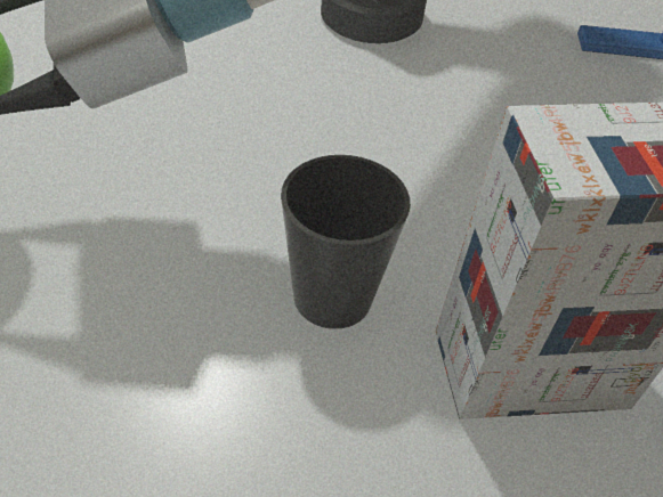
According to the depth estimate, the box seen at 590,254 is 30.8 centimetres from the camera.
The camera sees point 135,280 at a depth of 45.3 centimetres.
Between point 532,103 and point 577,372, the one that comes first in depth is point 577,372.
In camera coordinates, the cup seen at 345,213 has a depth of 44.0 centimetres.
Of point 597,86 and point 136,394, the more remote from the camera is point 597,86.
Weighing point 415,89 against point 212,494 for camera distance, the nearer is point 212,494.
